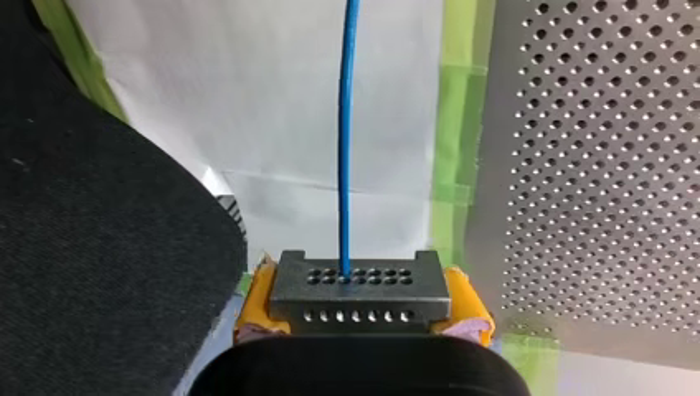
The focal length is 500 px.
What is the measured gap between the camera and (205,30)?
490 millimetres

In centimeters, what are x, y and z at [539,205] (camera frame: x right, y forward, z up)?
(18.6, 49.7, 0.6)

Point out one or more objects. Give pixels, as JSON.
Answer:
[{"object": "blue cable", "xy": [347, 124]}, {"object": "dark grey connector", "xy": [359, 286]}]

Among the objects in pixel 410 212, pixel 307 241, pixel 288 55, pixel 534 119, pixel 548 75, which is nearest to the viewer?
pixel 548 75

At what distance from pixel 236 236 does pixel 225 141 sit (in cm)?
15.2

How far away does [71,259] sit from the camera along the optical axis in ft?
1.656

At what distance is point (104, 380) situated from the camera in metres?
0.507

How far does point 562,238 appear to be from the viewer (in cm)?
51.5

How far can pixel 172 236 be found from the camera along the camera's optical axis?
0.598 m

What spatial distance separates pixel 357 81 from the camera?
0.475m

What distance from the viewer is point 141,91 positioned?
571 millimetres

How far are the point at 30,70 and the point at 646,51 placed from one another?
1.969ft

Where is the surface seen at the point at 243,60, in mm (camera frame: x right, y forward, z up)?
(-110, 503, 153)

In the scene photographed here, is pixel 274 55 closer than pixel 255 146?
Yes

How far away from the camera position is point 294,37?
467mm

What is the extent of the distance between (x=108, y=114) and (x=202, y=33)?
187 millimetres

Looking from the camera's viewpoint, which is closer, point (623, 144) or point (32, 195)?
point (623, 144)

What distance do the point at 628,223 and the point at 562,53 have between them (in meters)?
0.188
